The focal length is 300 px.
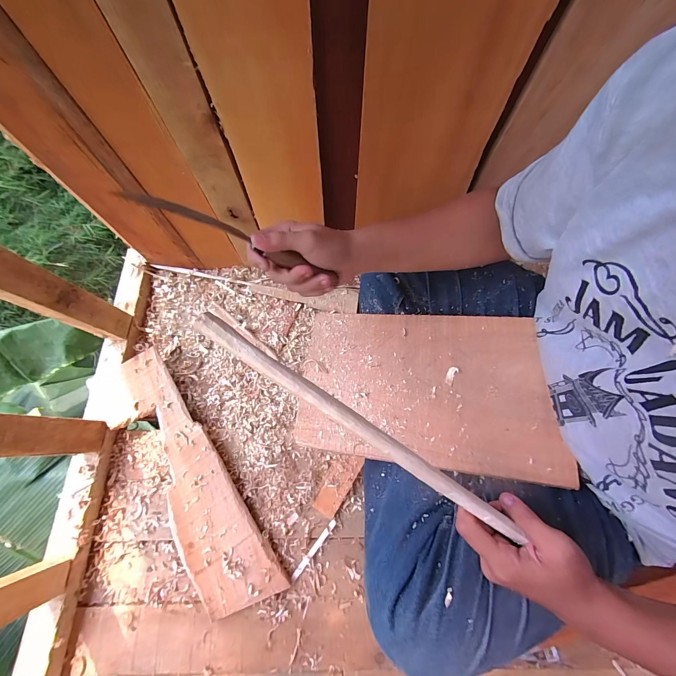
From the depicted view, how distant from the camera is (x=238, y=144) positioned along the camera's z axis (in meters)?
0.383

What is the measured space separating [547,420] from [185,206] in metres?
0.587

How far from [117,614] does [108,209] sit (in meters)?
0.632

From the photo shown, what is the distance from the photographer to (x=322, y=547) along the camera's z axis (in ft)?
1.665

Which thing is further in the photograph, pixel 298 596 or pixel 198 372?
pixel 198 372

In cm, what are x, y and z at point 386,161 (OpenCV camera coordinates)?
(6.5, -23.6, 40.7)

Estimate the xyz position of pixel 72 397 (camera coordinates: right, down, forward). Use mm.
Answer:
(-1404, 313, 1607)

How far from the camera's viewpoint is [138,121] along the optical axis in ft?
1.161

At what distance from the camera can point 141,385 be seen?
1.794ft

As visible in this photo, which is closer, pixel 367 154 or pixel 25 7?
pixel 25 7

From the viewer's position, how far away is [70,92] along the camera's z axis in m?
0.321

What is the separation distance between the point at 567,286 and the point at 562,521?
268 mm

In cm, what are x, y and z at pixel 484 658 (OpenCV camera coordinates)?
(13.4, 29.2, 27.7)

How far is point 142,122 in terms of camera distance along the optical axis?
354 millimetres

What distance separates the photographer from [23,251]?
1.930 metres

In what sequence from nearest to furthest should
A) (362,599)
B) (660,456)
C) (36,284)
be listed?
(660,456) < (36,284) < (362,599)

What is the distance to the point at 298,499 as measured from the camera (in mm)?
526

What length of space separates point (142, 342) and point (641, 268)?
71.9 centimetres

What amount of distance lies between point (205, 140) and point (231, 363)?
373mm

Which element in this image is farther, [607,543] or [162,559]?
[162,559]

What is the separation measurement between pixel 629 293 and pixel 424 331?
0.742 ft

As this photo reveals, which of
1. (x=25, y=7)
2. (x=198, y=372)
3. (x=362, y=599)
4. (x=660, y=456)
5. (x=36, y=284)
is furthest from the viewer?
(x=198, y=372)

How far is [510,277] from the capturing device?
454mm
